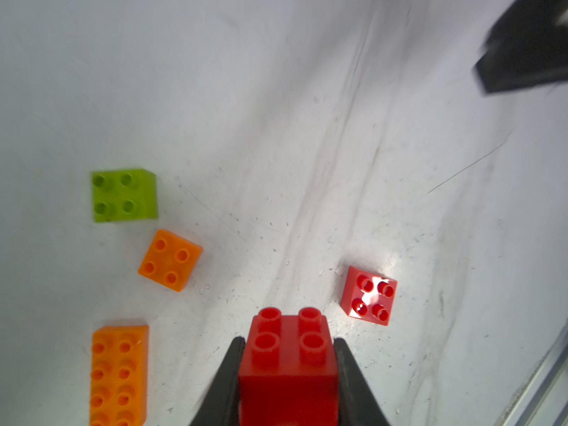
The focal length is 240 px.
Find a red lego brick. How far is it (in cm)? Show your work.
Position in the image: (290, 354)
Opposite edges: (240, 366), (336, 366)
Size in the image = 336 - 240 = 96 px
Real size ≈ 2.9 cm
Distance = focal length * real size / size in the image = 240 * 2.9 / 96 = 7.2 cm
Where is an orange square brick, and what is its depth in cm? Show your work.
Position in the image: (170, 260)
Opposite edges: (148, 249), (191, 271)
Size in the image = sqrt((191 - 148)^2 + (271 - 249)^2) = 48 px
Real size ≈ 3.0 cm
Distance = focal length * real size / size in the image = 240 * 3.0 / 48 = 15.0 cm
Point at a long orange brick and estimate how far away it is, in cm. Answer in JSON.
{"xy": [118, 373], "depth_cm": 15.2}
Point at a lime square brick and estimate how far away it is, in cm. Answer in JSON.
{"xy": [123, 195], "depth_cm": 14.6}
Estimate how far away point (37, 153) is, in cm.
15.8
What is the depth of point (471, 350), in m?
0.191
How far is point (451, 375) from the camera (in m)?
0.189
